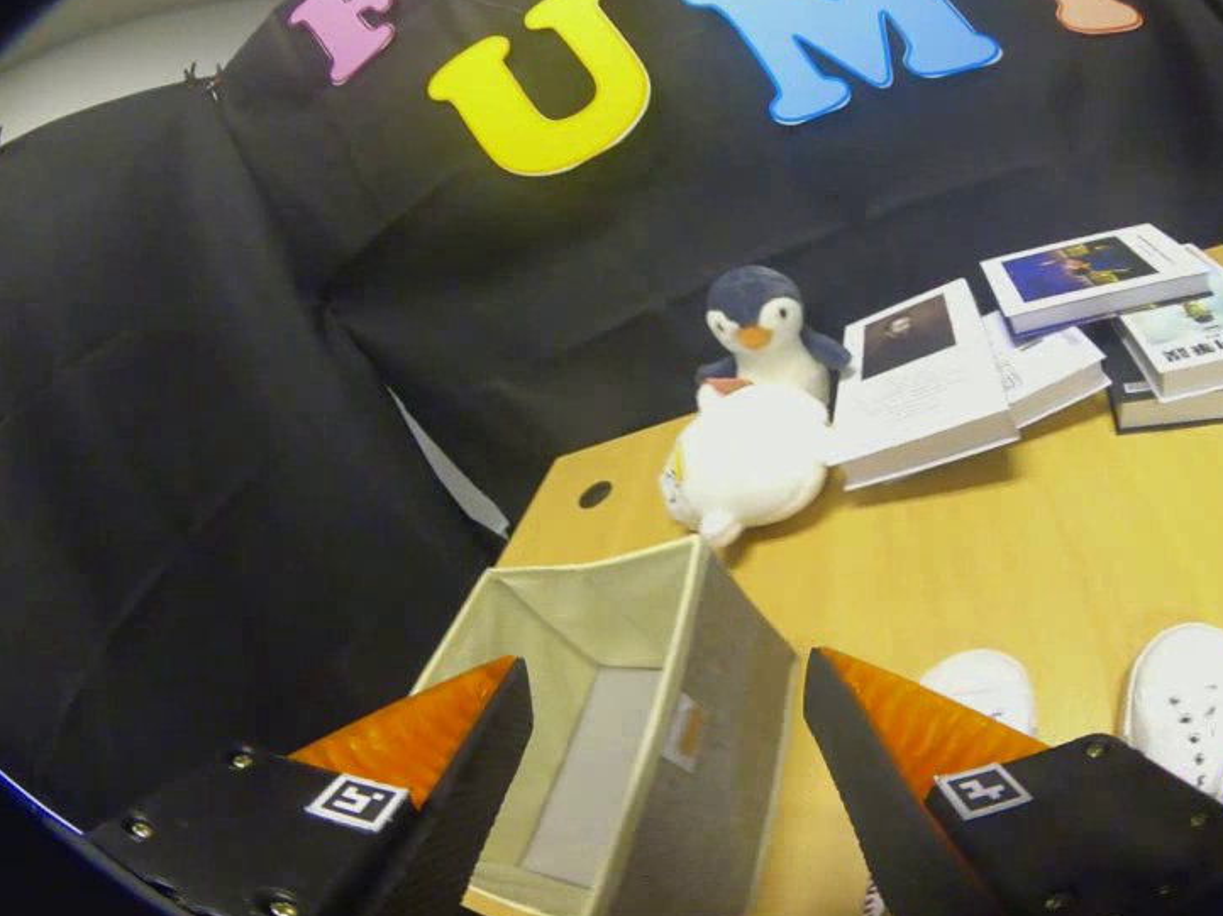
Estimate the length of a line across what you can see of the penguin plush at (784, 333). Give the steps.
Physical span ≈ 14.2 cm
Endpoints: (707, 320), (837, 343)
Span in the image = sqrt((837 - 707)^2 + (343 - 320)^2) = 132 px
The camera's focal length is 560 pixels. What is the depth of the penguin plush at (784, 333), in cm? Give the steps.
Distance = focal length * physical span / span in the image = 560 * 14.2 / 132 = 60.2 cm
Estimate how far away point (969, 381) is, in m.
0.412
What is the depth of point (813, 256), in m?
0.721
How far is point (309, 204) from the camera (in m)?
0.812
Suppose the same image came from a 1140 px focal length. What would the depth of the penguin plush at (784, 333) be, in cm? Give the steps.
Distance = focal length * physical span / span in the image = 1140 * 14.2 / 132 = 122.6 cm
